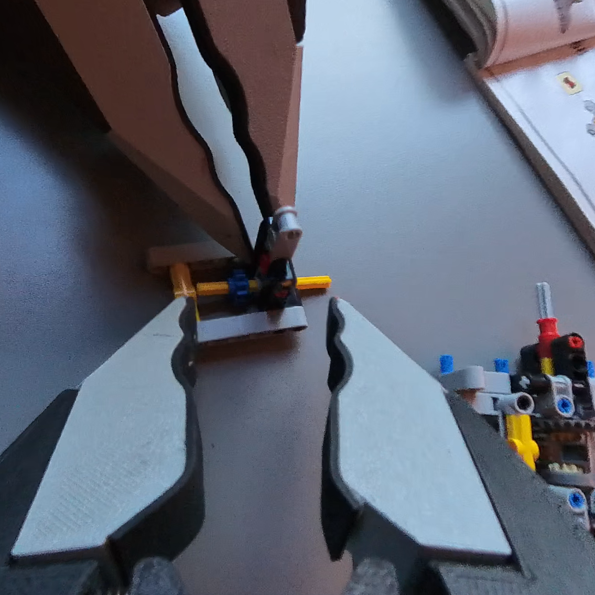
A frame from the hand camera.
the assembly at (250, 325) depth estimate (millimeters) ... 156
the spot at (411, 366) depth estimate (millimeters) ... 103
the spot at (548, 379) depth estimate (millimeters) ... 161
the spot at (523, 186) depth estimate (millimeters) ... 230
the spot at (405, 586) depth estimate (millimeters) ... 63
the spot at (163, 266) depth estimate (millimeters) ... 158
